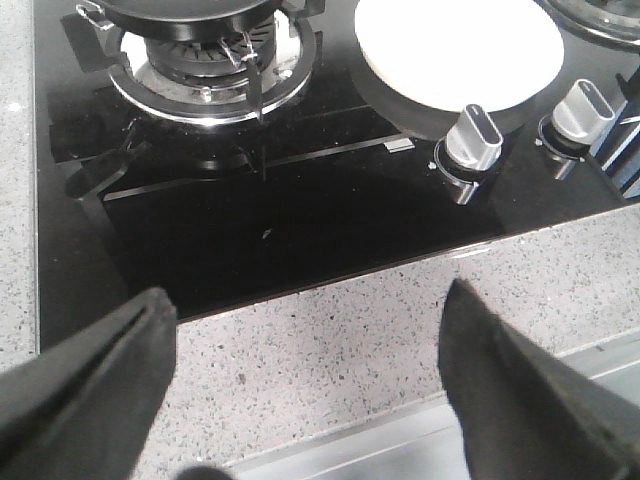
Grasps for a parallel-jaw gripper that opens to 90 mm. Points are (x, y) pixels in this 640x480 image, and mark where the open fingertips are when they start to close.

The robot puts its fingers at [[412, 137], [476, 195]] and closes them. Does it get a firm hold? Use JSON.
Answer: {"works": false, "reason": "slips"}

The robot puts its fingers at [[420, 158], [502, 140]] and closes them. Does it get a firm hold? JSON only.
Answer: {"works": true}

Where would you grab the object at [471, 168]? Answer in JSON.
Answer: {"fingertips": [[442, 117], [488, 190]]}

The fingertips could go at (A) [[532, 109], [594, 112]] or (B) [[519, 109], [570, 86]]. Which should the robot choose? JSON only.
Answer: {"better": "A", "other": "slips"}

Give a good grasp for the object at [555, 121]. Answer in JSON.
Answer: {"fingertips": [[548, 93], [599, 163]]}

